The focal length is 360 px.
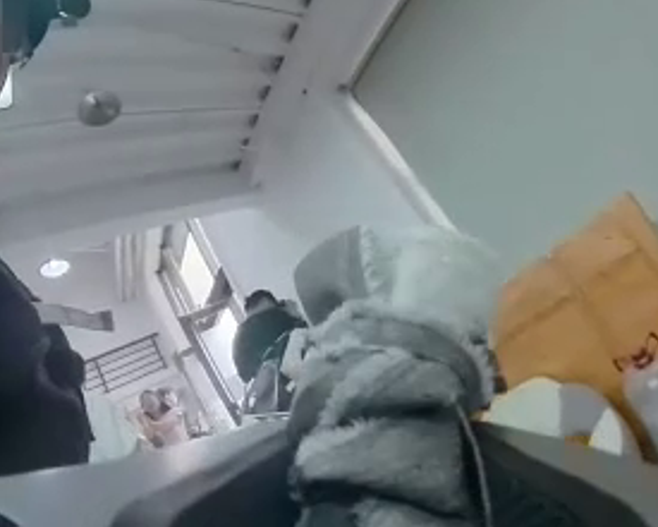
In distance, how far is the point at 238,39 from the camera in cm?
189.9

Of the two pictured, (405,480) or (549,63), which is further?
(549,63)

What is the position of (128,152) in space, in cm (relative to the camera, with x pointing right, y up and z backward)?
(-132.7, 70.4, -217.7)

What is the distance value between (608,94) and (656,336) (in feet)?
3.56

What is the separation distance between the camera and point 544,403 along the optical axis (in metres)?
1.45

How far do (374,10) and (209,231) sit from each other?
276.9 cm

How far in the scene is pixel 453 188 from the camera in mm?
1928

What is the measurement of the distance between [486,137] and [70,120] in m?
2.29

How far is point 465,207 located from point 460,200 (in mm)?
50

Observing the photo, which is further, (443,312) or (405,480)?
(443,312)

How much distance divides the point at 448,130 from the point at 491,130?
0.26m

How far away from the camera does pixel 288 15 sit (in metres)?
1.92

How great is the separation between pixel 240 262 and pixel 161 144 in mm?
1440

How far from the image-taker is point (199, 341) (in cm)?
448.2

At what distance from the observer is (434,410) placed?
0.297 ft

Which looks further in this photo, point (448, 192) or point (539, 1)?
point (448, 192)

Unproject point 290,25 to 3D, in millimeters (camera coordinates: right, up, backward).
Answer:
(-274, 1476, -1991)

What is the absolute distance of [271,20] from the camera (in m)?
1.89

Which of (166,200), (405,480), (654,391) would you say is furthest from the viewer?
(166,200)

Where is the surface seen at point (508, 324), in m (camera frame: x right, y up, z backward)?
(0.894, -0.318, -1.659)

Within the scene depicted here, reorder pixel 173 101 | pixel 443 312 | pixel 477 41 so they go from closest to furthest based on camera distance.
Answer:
pixel 443 312 → pixel 477 41 → pixel 173 101

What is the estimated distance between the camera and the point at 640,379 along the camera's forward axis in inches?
40.32

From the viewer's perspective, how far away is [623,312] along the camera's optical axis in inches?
47.66
